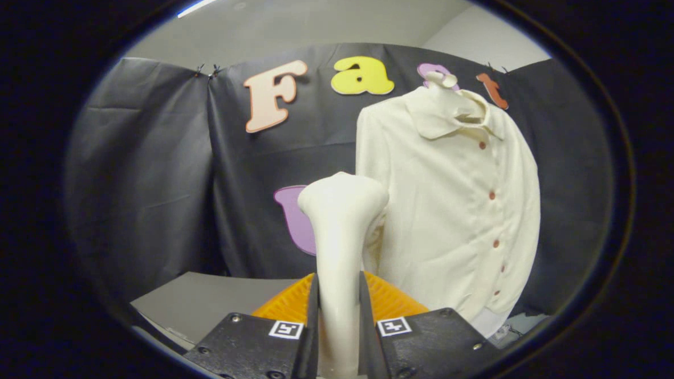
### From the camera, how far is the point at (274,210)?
589 mm

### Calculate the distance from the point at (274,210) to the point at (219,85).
672 mm

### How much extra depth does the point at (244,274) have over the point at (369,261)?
300 mm

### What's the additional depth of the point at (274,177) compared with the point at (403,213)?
349 mm

